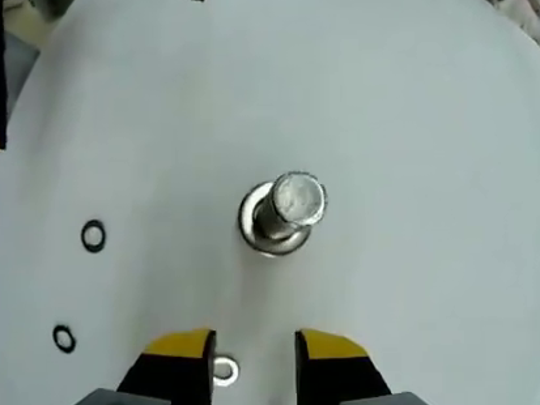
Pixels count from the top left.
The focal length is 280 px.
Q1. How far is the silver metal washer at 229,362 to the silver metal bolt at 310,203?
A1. 10.4 cm

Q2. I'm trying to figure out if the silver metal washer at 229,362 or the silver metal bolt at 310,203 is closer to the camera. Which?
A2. the silver metal bolt

